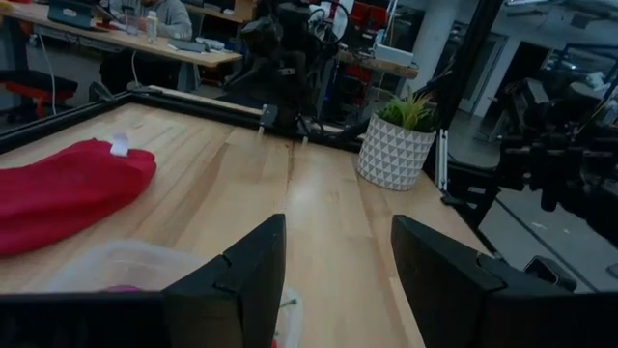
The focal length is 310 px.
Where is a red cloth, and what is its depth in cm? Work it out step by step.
Location: (61, 192)
Edges: (59, 153), (85, 228)
Size in pixels = √((85 - 59)² + (228 - 153)²) = 79 px
True size ≈ 8.6 cm
Depth = focal length × true size / size in pixels = 310 × 8.6 / 79 = 33.7 cm
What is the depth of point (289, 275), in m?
0.345
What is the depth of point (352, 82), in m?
3.438
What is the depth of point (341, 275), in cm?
36.5
